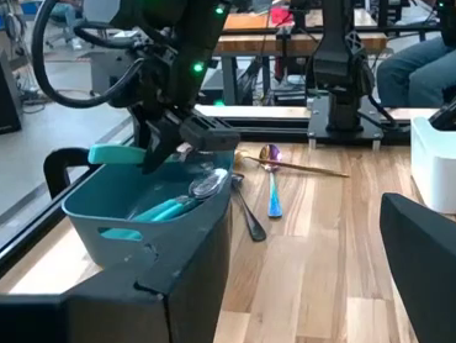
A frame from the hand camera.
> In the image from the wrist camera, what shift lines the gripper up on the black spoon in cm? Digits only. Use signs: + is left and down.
[+3.3, +20.9]
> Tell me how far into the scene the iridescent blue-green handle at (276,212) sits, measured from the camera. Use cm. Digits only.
51.6
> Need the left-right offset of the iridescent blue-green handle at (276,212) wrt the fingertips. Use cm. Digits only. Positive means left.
+0.9
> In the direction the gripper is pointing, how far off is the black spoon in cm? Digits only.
31.7
